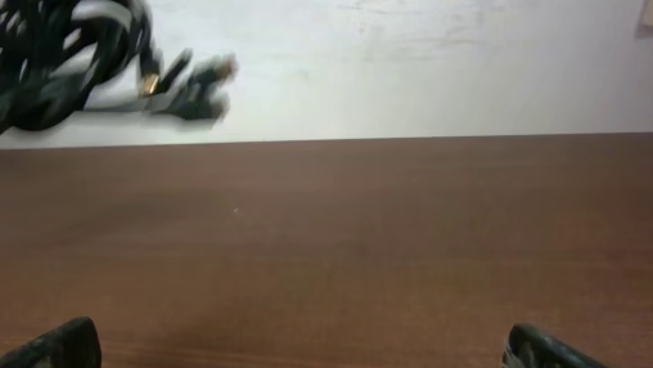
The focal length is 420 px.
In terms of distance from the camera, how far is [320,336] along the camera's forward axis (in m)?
0.31

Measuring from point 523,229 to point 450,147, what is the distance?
0.650 ft

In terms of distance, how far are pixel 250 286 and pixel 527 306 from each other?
8.84 inches

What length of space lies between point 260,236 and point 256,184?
0.11 m

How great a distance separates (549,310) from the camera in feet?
1.05

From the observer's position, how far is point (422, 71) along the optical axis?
576 millimetres

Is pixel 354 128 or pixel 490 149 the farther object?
pixel 354 128

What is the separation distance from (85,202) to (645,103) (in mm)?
742

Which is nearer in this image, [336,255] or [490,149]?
[336,255]

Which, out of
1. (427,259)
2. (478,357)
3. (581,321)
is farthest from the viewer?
(427,259)

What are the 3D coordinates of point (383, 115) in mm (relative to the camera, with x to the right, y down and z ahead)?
(81, -98, 609)

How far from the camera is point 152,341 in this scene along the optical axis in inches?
12.21

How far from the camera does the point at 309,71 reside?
586mm

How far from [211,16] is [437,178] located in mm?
365

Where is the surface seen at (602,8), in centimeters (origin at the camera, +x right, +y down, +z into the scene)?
(33.3, -21.2, 52.4)

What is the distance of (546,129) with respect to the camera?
1.974 feet

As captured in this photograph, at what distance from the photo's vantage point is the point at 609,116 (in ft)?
1.93

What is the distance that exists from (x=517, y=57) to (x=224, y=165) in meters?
0.41

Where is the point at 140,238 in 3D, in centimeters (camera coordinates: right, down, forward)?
(-19.8, 5.8, 43.2)

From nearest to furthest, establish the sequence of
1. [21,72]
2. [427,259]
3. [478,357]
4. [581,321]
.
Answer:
1. [21,72]
2. [478,357]
3. [581,321]
4. [427,259]

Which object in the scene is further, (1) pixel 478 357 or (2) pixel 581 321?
(2) pixel 581 321

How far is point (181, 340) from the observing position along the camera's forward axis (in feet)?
1.02

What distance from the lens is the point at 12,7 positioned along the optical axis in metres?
0.24
